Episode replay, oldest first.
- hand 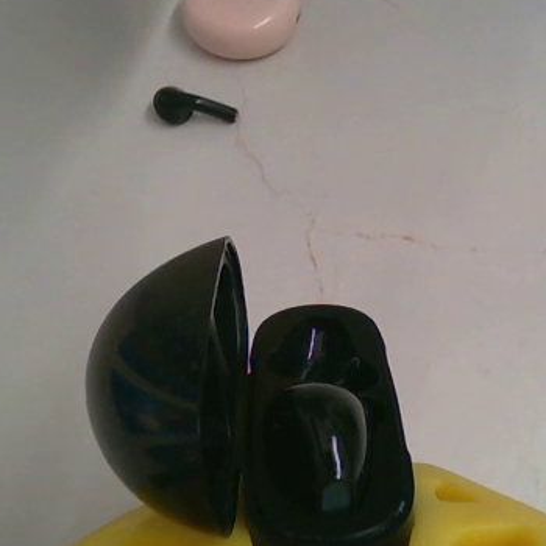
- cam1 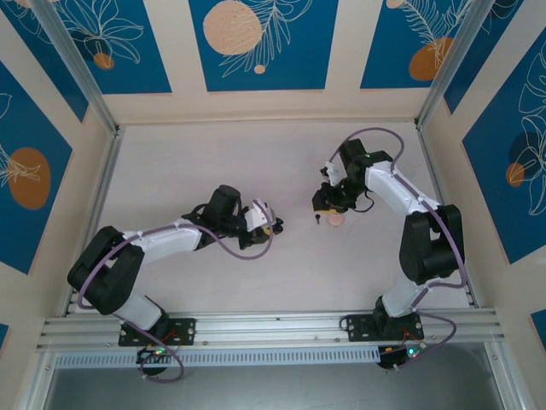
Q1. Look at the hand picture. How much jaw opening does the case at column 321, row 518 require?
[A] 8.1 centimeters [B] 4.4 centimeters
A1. [B]

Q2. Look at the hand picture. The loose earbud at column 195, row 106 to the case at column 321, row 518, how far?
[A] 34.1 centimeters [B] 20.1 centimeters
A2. [B]

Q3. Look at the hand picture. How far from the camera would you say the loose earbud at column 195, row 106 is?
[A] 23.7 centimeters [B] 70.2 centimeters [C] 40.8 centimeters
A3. [A]

